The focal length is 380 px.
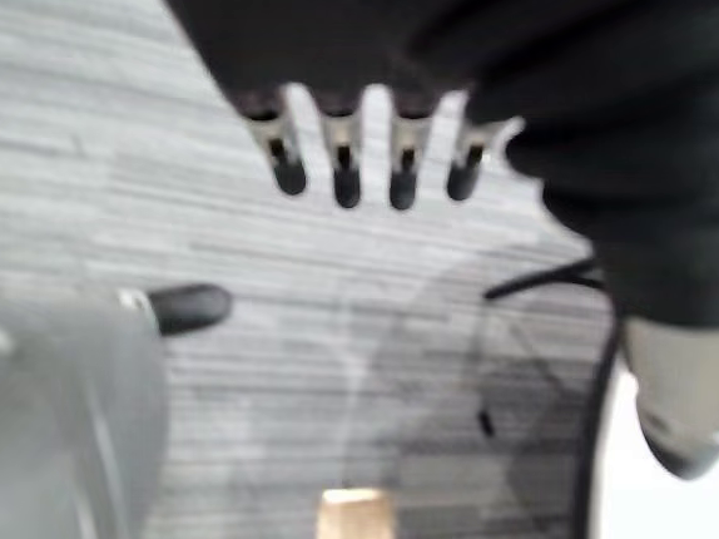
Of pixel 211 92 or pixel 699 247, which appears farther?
pixel 211 92

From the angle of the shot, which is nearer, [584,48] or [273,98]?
[584,48]

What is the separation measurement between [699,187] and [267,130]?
11.1cm

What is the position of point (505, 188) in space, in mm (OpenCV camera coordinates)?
(257, -142, 660)

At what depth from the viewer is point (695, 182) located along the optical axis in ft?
0.240

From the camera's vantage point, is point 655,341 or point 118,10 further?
point 118,10

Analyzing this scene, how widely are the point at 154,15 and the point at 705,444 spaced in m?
0.769

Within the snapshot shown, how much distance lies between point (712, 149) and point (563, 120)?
0.094 feet

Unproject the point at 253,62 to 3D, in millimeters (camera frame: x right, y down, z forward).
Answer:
(-18, -36, 69)

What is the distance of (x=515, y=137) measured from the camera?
0.089 metres

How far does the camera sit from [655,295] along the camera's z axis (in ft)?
0.349

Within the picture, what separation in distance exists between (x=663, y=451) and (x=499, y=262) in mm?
447

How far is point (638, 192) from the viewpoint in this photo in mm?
80

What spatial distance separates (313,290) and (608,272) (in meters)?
0.450

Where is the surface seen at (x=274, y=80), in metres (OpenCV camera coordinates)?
(-0.017, -0.037, 0.079)

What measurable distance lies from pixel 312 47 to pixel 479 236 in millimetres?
592

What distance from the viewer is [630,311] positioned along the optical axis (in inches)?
4.74

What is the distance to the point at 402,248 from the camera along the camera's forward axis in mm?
584

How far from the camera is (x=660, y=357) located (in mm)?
131

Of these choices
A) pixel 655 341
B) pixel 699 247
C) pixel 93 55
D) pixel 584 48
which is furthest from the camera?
pixel 93 55

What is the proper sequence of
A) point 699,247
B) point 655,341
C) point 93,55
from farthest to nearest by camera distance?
point 93,55 > point 655,341 > point 699,247

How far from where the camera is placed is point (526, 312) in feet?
1.970

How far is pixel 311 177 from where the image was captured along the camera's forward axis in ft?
1.910
